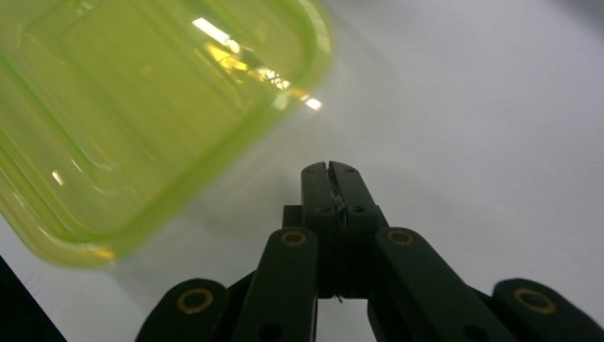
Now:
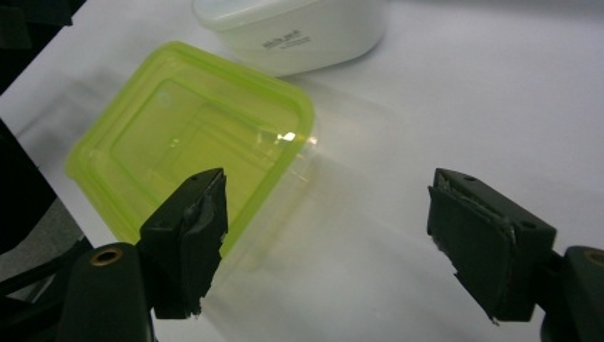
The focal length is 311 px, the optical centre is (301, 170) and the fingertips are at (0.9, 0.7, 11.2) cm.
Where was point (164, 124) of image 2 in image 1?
out of view
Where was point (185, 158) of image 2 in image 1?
[89, 30]
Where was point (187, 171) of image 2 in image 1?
[94, 56]
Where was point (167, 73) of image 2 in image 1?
out of view
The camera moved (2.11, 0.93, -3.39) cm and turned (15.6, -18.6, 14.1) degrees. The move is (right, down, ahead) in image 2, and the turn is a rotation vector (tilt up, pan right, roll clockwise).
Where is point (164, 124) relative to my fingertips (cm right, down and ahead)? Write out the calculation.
In image 1: out of view, so can't triangulate
Estimated depth ≈ 21.1 cm
Right of the camera = (x - centre x) * depth / focal length = (164 - 301) * 21.1 / 311 = -9.3 cm
Down from the camera = (y - centre y) * depth / focal length = (124 - 170) * 21.1 / 311 = -3.1 cm
From the fingertips = (right, down, depth) - fingertips = (-9.3, -3.1, 21.1) - (0.9, 0.7, 11.2) = (-10.2, -3.8, 9.9) cm
If I closed now, would that point be between the fingertips? no
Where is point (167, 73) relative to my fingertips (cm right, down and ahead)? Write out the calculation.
In image 1: out of view, so can't triangulate
Estimated depth ≈ 20.8 cm
Right of the camera = (x - centre x) * depth / focal length = (167 - 301) * 20.8 / 311 = -9.0 cm
Down from the camera = (y - centre y) * depth / focal length = (73 - 170) * 20.8 / 311 = -6.5 cm
From the fingertips = (right, down, depth) - fingertips = (-9.0, -6.5, 20.8) - (0.9, 0.7, 11.2) = (-9.9, -7.2, 9.6) cm
If I closed now, would that point be between the fingertips? no
